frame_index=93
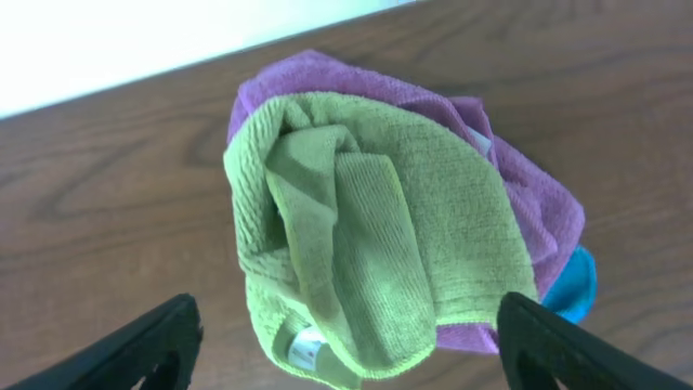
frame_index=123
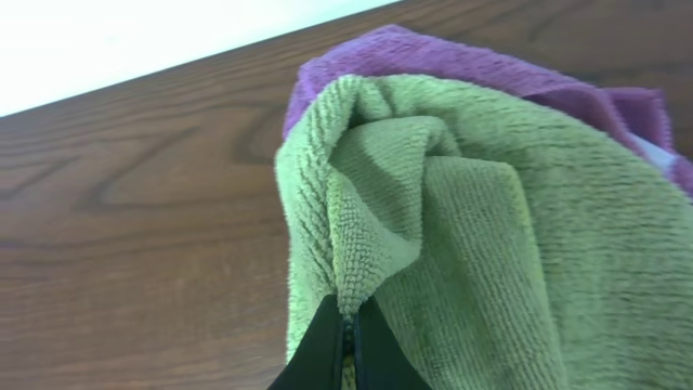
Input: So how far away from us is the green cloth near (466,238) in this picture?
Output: 11.1 cm.
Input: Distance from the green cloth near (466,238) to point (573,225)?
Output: 4.6 cm.
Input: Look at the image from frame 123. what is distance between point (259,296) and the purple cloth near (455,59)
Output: 17.5 cm.
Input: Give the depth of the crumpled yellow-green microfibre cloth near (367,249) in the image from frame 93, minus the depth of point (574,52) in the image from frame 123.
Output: -3.6 cm.
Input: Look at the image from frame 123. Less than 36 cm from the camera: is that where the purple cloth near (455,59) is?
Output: Yep.
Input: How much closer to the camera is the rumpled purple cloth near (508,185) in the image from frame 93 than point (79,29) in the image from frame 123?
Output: 7.7 cm.
